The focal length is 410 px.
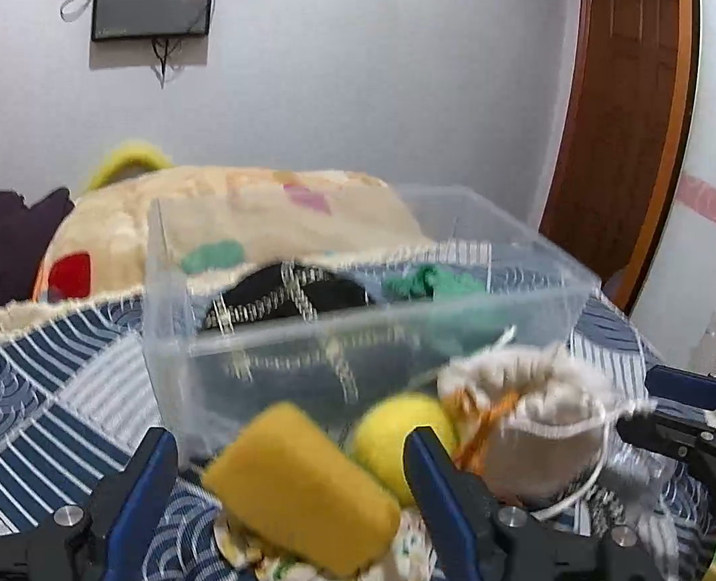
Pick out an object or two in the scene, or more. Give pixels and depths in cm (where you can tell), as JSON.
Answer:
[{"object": "beige blanket", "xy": [265, 212], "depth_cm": 29.3}, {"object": "white drawstring pouch", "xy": [526, 419], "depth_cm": 14.2}, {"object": "yellow ball", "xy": [392, 439], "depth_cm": 15.2}, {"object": "wooden door", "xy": [626, 79]}, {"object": "yellow sponge", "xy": [305, 486], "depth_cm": 12.2}, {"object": "clear plastic bin", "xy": [493, 326]}]

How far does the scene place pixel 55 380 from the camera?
19.5 centimetres

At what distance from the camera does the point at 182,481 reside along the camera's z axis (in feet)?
0.53

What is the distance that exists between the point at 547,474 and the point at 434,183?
6.264 ft

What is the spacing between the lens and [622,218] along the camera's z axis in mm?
1777

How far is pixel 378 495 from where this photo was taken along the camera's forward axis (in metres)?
0.13

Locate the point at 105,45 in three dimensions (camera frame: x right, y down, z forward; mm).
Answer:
(-795, -866, 1015)

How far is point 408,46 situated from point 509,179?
0.97 meters

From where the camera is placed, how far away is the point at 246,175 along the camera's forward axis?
2.557 ft

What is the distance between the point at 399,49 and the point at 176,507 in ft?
5.83

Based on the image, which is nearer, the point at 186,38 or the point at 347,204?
the point at 347,204

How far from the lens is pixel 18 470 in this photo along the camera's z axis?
139mm

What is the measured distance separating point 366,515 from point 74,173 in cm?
153.7

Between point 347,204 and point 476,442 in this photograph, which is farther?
point 347,204

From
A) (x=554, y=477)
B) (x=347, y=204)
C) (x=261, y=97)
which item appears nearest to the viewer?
(x=554, y=477)

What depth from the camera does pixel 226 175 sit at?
75.9cm

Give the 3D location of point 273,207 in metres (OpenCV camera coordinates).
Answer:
(-0.060, -0.062, 0.294)

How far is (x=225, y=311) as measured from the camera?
0.23 meters
